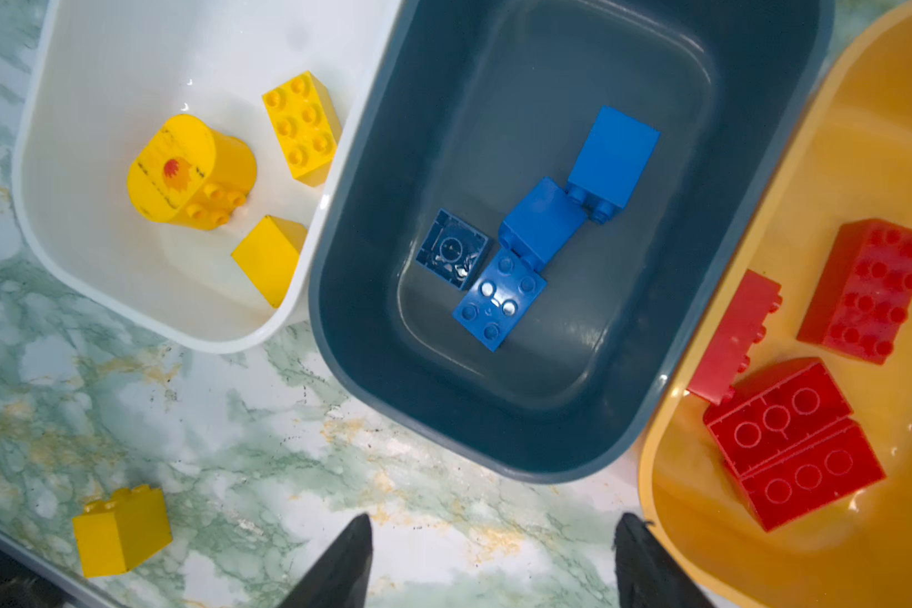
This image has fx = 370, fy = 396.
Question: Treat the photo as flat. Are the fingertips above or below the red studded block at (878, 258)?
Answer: The fingertips appear below the red studded block at (878, 258) in the photo.

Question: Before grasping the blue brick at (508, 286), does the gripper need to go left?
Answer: Nope

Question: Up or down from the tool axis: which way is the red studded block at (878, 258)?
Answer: For pointing at the red studded block at (878, 258), the required vertical shift in gripper coordinates is up.

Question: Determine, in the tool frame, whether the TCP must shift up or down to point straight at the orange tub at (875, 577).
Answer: For pointing at the orange tub at (875, 577), the required vertical shift in the tool frame is down.

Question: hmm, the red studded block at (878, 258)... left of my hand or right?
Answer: Confirmed: right.

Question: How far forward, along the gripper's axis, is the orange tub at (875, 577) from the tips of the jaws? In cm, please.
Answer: 5.1 cm along the approach axis.

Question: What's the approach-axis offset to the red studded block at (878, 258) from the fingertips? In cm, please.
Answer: The red studded block at (878, 258) is 11.5 cm ahead.

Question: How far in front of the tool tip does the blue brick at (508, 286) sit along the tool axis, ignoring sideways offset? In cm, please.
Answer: Close to 13.3 cm.

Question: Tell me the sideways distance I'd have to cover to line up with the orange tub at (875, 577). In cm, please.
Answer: That's 19.7 cm to the right.

